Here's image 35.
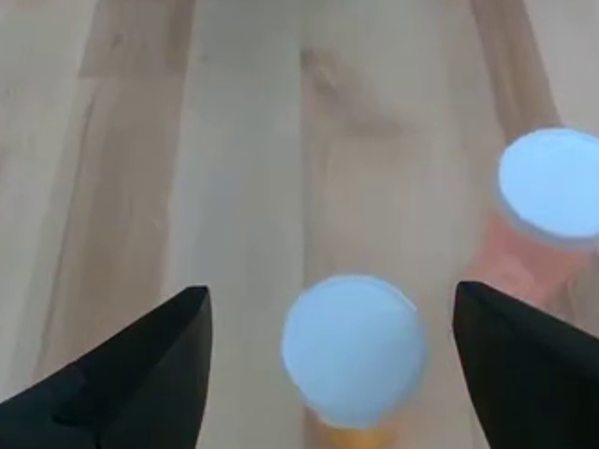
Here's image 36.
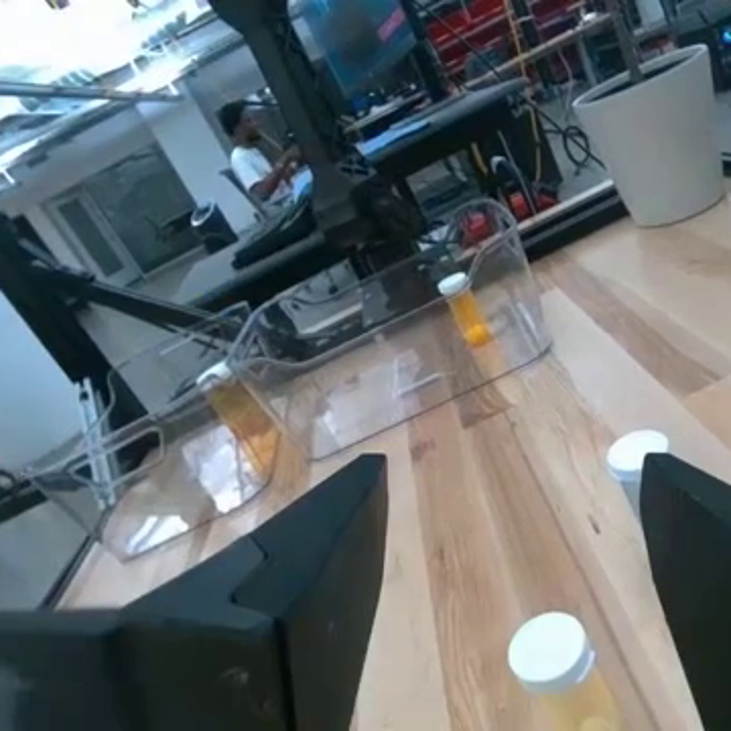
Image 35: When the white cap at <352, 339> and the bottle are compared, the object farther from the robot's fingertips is the bottle.
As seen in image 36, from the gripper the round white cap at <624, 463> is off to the right.
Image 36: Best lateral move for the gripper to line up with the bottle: right.
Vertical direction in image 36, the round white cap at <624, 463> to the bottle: down.
